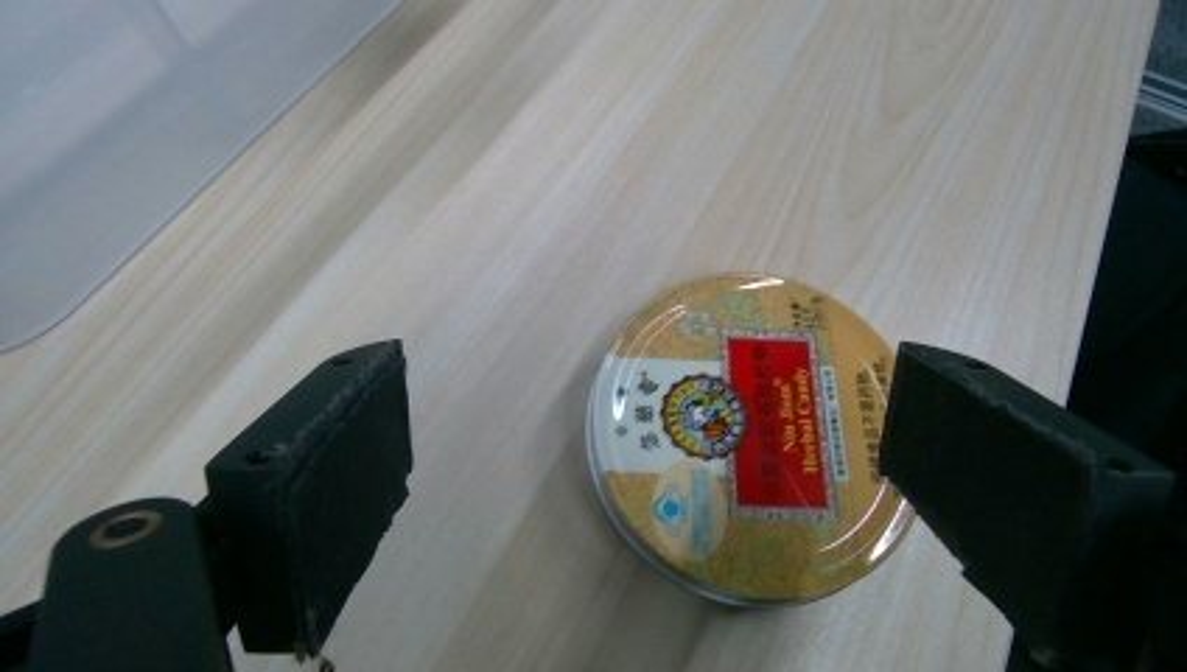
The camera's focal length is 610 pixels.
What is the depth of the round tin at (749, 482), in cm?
12.7
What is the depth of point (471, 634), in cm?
13.0
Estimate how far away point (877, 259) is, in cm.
17.2
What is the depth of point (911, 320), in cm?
16.4
